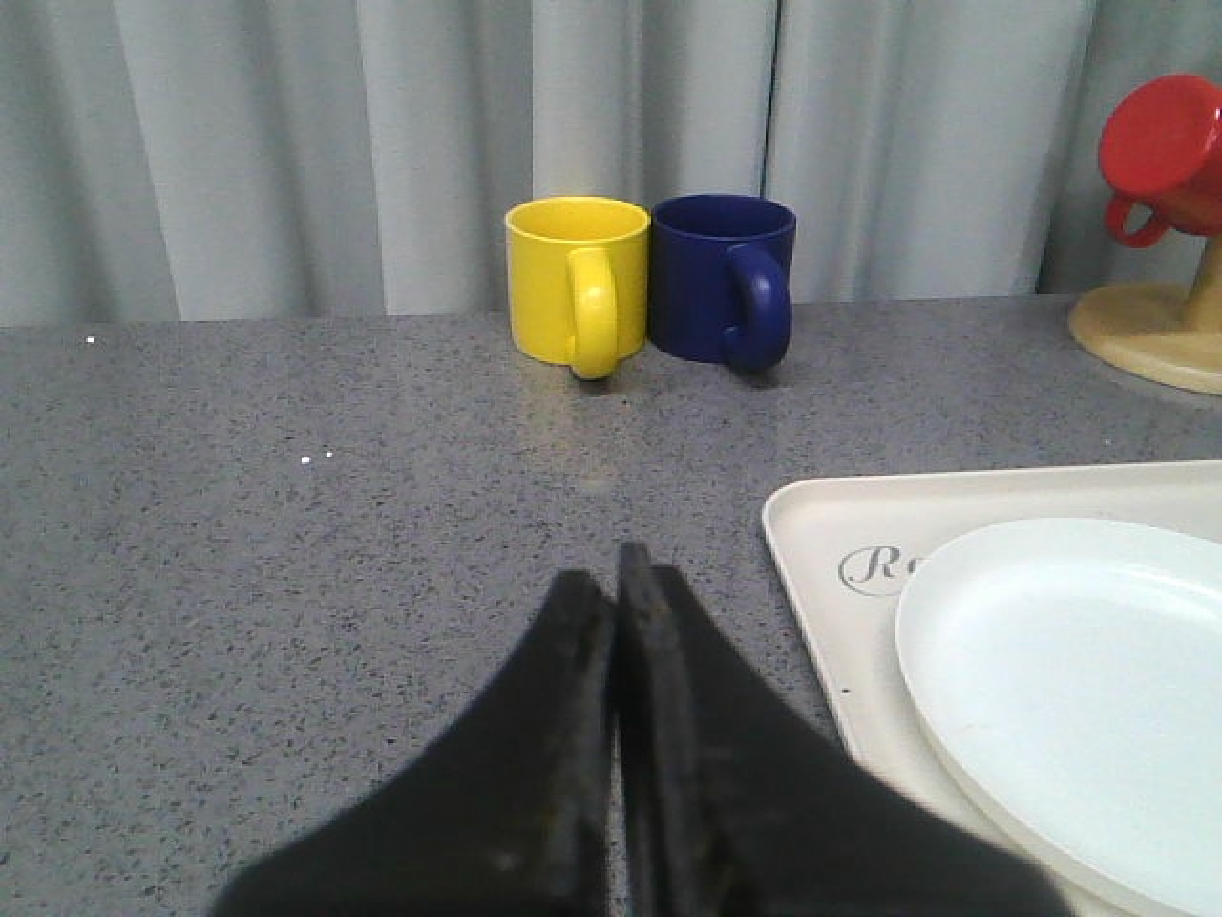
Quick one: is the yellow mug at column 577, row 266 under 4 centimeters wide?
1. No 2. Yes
1.
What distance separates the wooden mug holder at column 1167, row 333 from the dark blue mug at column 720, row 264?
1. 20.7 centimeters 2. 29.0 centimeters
2.
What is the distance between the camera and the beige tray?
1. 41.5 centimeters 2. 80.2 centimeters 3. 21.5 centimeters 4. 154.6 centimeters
1.
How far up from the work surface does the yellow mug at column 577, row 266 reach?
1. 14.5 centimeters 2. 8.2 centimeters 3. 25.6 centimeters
2.
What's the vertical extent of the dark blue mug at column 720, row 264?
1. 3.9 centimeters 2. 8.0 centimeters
2.
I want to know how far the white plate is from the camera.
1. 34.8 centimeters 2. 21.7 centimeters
1.
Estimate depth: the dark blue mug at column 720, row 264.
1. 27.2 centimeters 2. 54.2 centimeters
2.
